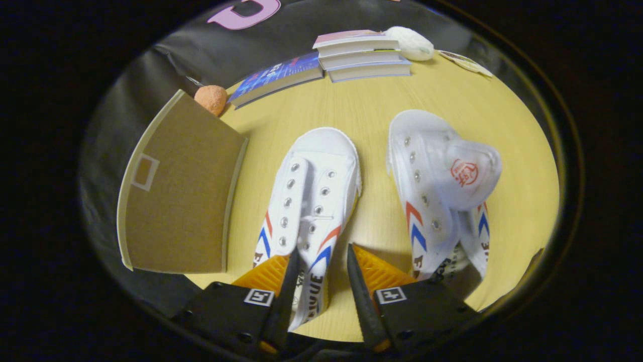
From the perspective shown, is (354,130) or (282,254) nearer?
(282,254)

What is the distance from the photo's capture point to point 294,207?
133 millimetres

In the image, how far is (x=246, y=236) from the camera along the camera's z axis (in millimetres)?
206

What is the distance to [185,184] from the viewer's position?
0.16 metres

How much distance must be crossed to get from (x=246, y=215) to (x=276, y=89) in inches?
12.69

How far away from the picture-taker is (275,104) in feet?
0.97

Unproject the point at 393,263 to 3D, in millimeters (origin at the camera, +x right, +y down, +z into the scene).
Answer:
(68, 88, 140)

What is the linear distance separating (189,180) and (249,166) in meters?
0.11

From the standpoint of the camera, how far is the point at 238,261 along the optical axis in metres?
0.20

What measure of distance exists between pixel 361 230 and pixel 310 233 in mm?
59

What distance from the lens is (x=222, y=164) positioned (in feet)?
0.75

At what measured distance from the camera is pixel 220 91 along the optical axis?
0.35m

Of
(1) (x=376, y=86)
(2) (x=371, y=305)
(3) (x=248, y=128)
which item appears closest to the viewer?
(2) (x=371, y=305)

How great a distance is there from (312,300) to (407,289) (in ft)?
0.28

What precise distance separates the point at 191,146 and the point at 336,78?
0.935 feet

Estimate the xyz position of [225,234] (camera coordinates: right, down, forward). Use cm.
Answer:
(-15.8, 8.3, 21.6)

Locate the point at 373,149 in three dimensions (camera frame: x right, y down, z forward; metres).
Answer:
(0.057, -0.052, 0.185)

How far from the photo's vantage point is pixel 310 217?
0.449ft

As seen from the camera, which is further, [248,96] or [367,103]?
[248,96]

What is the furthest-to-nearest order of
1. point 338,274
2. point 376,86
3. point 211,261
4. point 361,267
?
point 376,86 → point 211,261 → point 338,274 → point 361,267

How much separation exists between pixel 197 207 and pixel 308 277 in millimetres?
178

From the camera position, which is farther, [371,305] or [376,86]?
[376,86]

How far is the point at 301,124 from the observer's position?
0.793 ft
